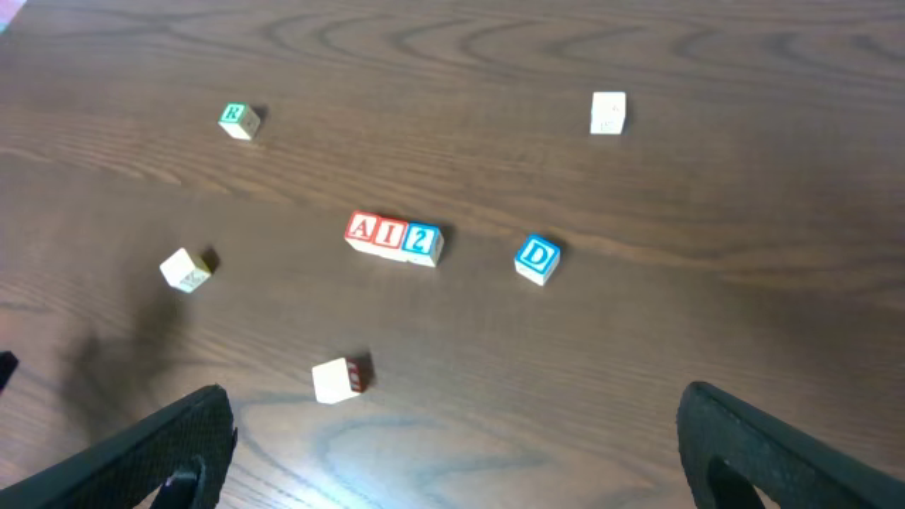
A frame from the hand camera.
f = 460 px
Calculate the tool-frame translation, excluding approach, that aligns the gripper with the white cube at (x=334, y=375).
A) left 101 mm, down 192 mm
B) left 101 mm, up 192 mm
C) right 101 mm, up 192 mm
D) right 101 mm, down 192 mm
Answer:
A
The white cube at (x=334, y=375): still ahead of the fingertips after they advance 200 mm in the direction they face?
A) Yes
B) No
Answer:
A
